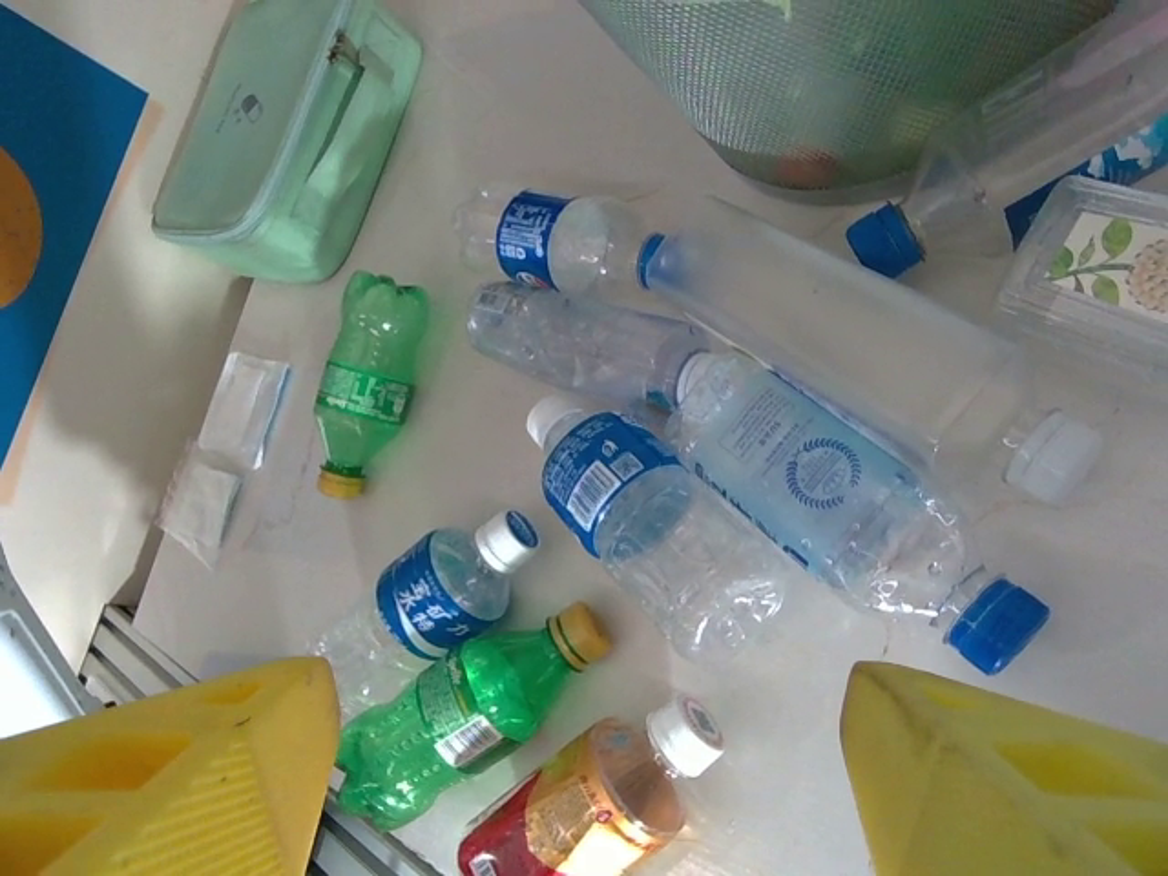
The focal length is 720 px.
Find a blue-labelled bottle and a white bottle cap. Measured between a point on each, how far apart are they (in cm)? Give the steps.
Blue-labelled bottle: at (833, 500), depth ≈ 27.4 cm
White bottle cap: at (683, 730), depth ≈ 29.7 cm
Offset across the image ≈ 11.2 cm
Depth offset = 29.7 − 27.4 = 2.3 cm
Straight-line distance = √(offset across the image² + depth offset²) = √(11.2² + 2.3²) = 11.4 cm
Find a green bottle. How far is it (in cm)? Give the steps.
Position in the image: (488, 694)
Opposite edges: (340, 800), (597, 620)
Span in pixels = √((597 − 340)² + (800 − 620)²) = 314 px
True span ≈ 16.3 cm
Distance from the camera = focal length × true span ÷ span in pixels = 720 × 16.3 ÷ 314 = 37.4 cm
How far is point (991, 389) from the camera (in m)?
0.259
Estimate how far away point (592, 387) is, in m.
0.377
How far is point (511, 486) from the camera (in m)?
0.447
